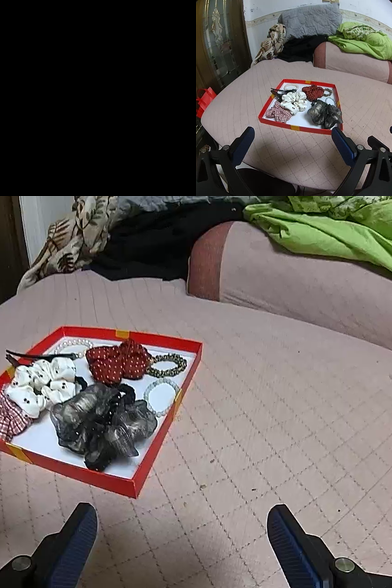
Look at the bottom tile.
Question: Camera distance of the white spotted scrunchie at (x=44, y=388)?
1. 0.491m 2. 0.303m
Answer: 2

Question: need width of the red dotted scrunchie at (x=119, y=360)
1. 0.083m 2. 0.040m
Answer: 1

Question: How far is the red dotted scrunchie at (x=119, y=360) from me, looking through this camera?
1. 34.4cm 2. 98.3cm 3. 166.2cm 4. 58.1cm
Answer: 1

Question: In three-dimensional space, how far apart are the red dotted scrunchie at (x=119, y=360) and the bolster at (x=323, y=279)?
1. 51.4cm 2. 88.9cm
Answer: 1

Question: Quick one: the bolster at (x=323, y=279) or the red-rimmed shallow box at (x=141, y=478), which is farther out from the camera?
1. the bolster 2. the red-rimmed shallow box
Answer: 1

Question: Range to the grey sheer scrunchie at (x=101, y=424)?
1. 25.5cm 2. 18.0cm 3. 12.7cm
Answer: 1

